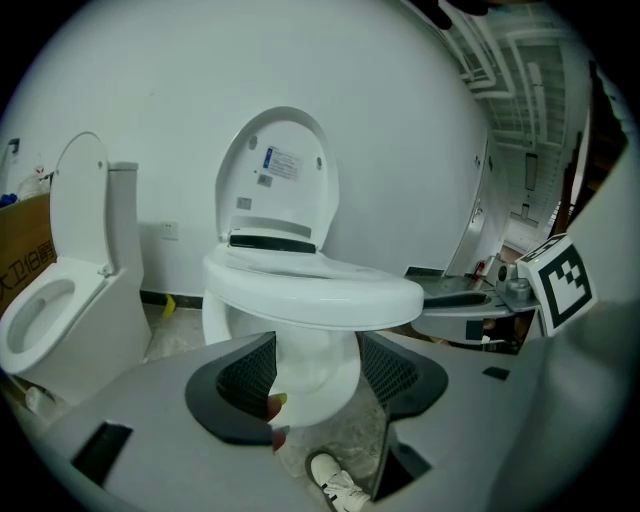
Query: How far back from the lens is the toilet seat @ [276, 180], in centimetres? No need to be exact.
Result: 50 centimetres
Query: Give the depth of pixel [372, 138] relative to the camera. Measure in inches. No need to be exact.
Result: 26 inches
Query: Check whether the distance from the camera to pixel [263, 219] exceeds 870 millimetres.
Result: No
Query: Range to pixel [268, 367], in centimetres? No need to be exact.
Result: 7 centimetres
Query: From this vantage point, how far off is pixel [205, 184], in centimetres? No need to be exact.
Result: 50 centimetres
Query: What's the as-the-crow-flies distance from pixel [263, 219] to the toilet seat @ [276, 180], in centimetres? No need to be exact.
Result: 15 centimetres
